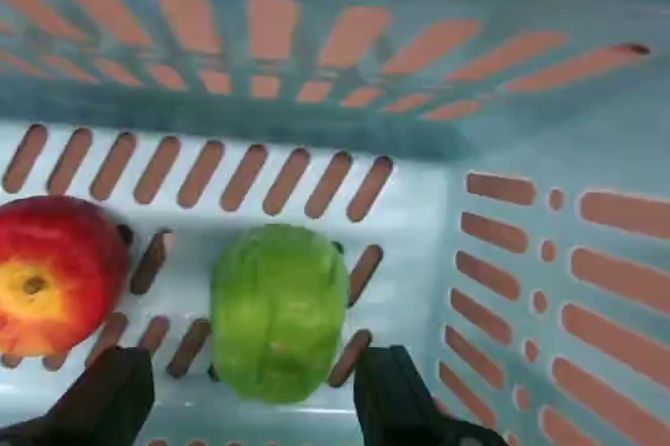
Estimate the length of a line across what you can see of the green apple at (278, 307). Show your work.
Physical size ≈ 7.6 cm
Endpoints: (275, 403), (281, 224)
Size in pixels = √((281 - 275)² + (403 - 224)²) = 179 px
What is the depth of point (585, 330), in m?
0.15
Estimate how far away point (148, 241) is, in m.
0.24
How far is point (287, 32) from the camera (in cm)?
11.6
